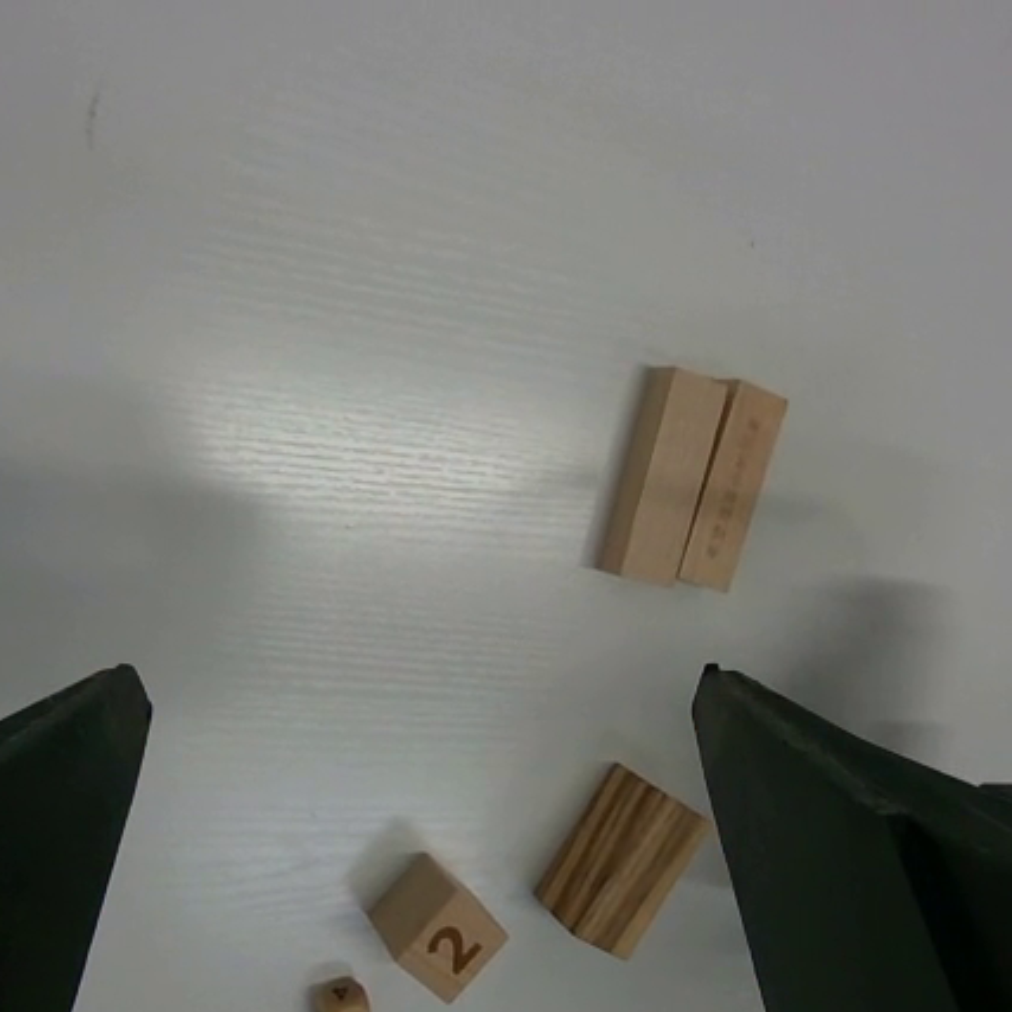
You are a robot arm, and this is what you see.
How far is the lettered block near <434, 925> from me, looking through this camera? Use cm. It's 30.1 cm away.
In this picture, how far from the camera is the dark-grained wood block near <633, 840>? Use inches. Depth: 12.9 in.
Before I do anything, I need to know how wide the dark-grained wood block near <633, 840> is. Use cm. Maybe 3.9 cm.
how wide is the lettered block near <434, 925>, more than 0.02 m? Yes.
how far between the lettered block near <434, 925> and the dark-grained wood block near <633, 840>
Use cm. Roughly 7.8 cm.
